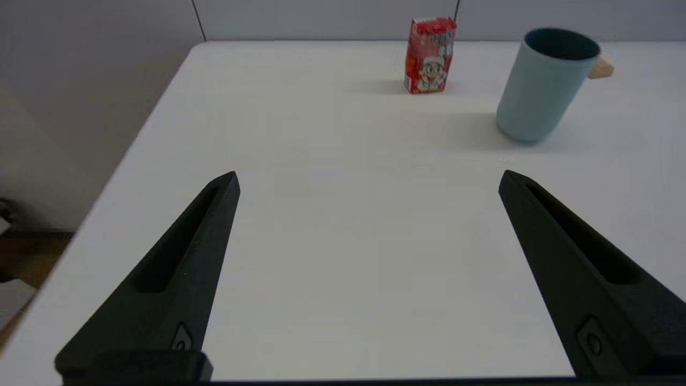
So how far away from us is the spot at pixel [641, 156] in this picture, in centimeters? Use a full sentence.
The distance between the lens and the spot at pixel [641, 156] is 38.2 centimeters.

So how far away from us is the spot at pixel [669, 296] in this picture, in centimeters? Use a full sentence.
The distance between the lens and the spot at pixel [669, 296] is 7.0 centimeters.

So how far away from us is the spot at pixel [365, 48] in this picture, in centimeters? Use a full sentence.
The distance between the lens and the spot at pixel [365, 48] is 54.4 centimeters.

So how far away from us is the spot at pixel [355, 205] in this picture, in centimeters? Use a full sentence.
The distance between the lens and the spot at pixel [355, 205] is 34.1 centimeters.

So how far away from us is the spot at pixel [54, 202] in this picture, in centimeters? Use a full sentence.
The distance between the lens and the spot at pixel [54, 202] is 90.9 centimeters.

